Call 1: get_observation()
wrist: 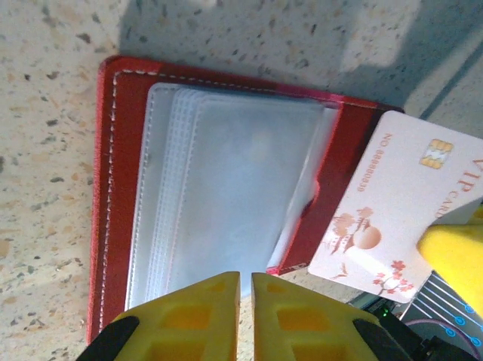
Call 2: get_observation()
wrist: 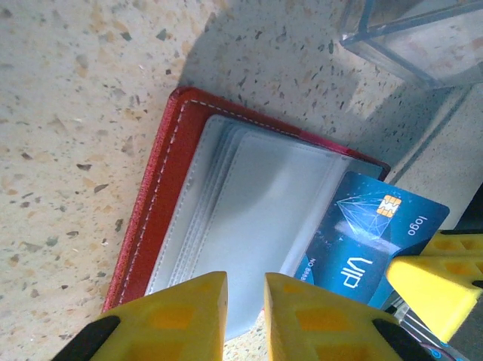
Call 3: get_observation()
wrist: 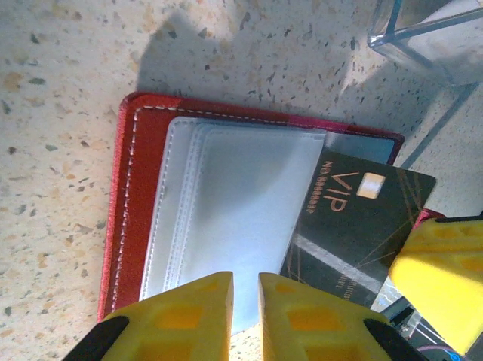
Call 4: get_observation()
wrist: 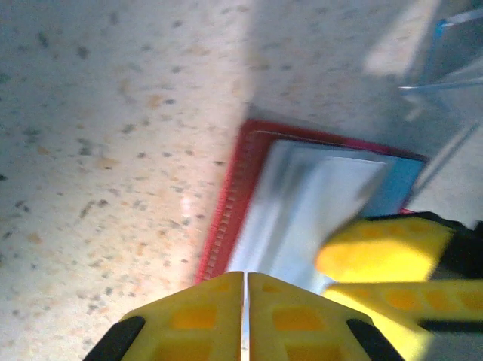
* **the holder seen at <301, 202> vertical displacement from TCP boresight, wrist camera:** 1 centimetre up
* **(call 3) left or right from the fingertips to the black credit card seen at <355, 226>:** right
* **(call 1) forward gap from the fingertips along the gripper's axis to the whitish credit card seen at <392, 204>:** 4 centimetres
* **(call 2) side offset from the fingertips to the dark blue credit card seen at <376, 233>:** 7 centimetres right
